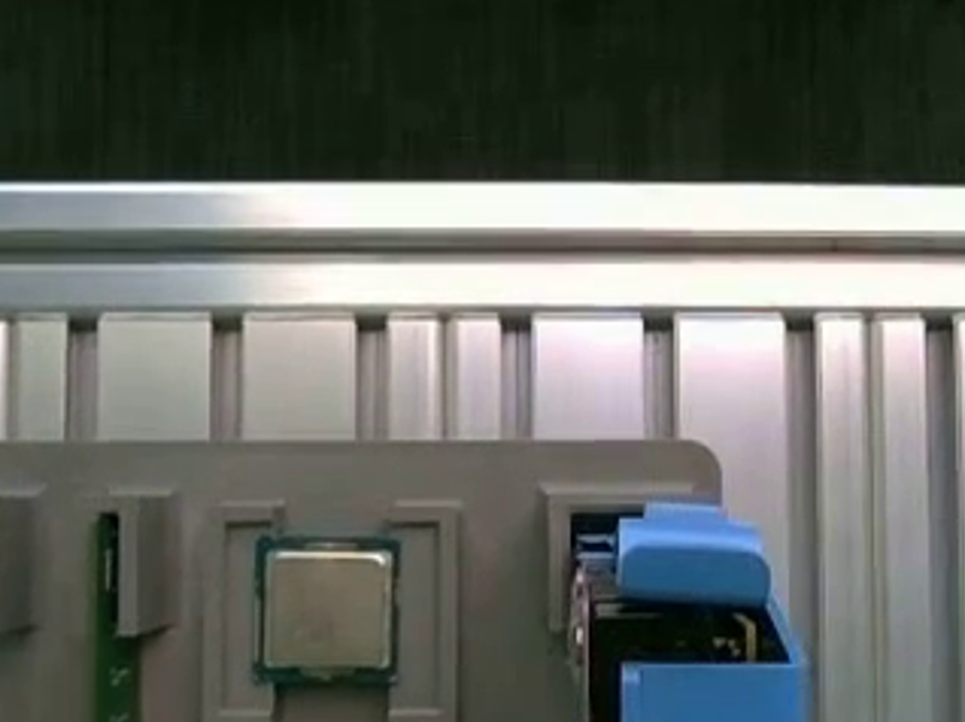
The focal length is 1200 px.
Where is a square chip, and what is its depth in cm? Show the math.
Location: (329, 611)
Opposite edges: (326, 541), (326, 681)
Size in pixels = 681 - 541 = 140 px
True size ≈ 3.5 cm
Distance from the camera = focal length × true size / size in pixels = 1200 × 3.5 / 140 = 30.0 cm
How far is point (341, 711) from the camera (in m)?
0.314
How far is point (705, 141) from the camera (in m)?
1.162
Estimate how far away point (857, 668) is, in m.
0.330
